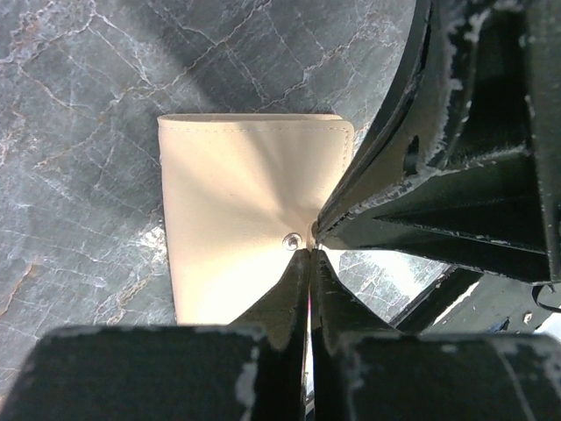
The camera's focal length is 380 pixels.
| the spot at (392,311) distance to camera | 241 mm |
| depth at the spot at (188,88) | 146 mm |
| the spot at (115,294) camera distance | 169 mm |
